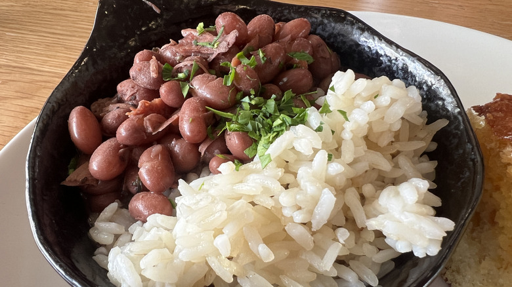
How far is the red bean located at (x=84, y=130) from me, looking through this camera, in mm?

~181 millimeters

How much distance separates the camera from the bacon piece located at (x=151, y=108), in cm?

~18.5 centimeters

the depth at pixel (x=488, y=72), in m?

~0.223 meters

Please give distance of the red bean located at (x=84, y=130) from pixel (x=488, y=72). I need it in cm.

~14.8 centimeters

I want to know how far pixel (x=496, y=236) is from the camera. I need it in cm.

~17.7 centimeters

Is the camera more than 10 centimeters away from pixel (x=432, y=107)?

Yep

